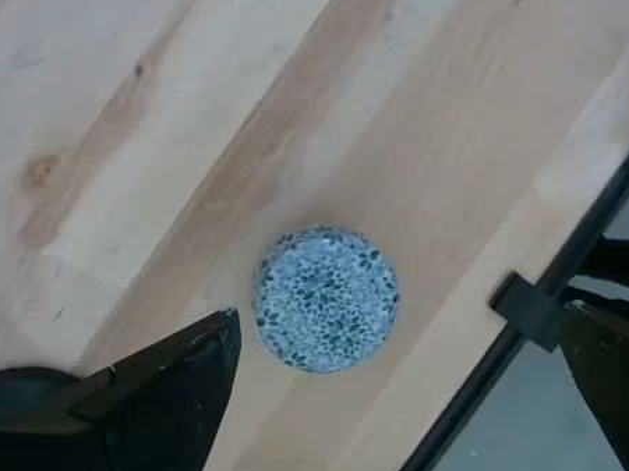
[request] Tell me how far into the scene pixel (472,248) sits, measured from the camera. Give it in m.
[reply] 0.243 m.
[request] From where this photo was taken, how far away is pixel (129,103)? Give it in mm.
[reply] 193 mm.
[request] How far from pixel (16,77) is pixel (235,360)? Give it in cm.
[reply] 15.2 cm.
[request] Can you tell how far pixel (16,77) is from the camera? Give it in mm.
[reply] 183 mm.
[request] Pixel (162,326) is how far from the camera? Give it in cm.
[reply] 21.6 cm.
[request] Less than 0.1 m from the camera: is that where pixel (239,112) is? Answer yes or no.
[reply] No.
